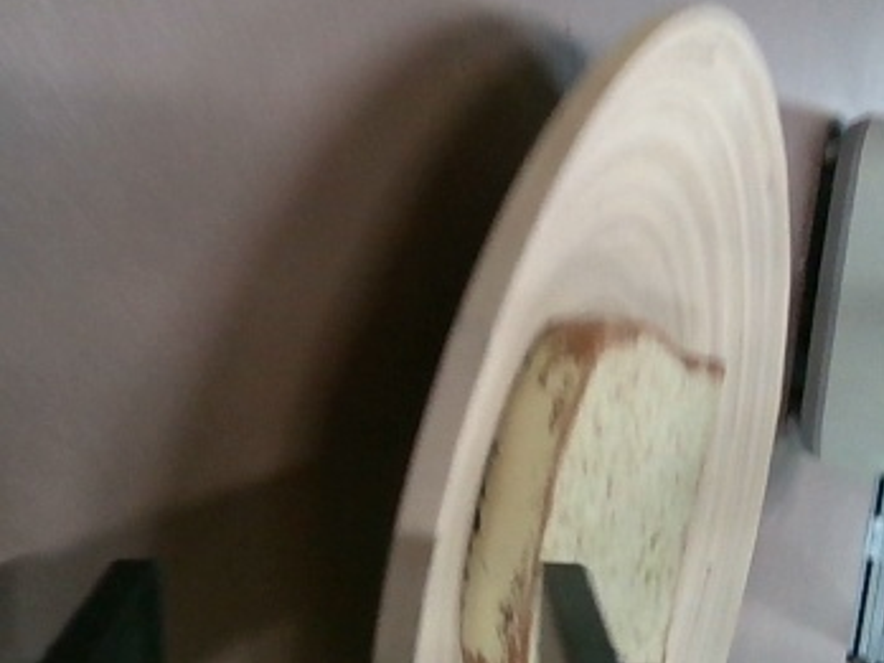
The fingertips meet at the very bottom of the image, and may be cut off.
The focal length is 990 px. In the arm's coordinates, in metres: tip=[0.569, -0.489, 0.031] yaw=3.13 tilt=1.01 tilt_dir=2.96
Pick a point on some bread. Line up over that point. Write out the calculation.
Bread: at (595, 458)
Going straight down, the gripper lands at: (184, 582)
Offset right in the picture ≈ 0.093 m
Offset up in the picture ≈ -0.001 m
Picture right, in the arm's axes = (cos(yaw), sin(yaw)) = (cos(3.13), sin(3.13)) = (-1.000, 0.012)
Picture up, in the arm's axes = (-sin(yaw), cos(yaw)) = (-0.012, -1.000)
Move = offset right * picture right + offset up * picture up = 0.093 * (-1.000, 0.012) + (-0.001) * (-0.012, -1.000) = (-0.093, 0.002) m
New position = tip + move = (0.569, -0.489) + (-0.093, 0.002) = (0.476, -0.487) m
Distance to move = sqrt((-0.093)^2 + 0.002^2) = 0.093 m
Already lined up (within 0.02 m)? 0.093 >= 0.02, so no
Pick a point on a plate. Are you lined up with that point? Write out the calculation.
Plate: at (641, 212)
Going straight down, the gripper lands at: (184, 582)
Offset right in the picture ≈ 0.162 m
Offset up in the picture ≈ 0.048 m
Picture right, in the arm's axes = (cos(yaw), sin(yaw)) = (cos(3.13), sin(3.13)) = (-1.000, 0.012)
Picture up, in the arm's axes = (-sin(yaw), cos(yaw)) = (-0.012, -1.000)
Move = offset right * picture right + offset up * picture up = 0.162 * (-1.000, 0.012) + 0.048 * (-0.012, -1.000) = (-0.163, -0.046) m
New position = tip + move = (0.569, -0.489) + (-0.163, -0.046) = (0.406, -0.535) m
Distance to move = sqrt((-0.163)^2 + (-0.046)^2) = 0.169 m
Lined up (within 0.02 m)? 0.169 >= 0.02, so no
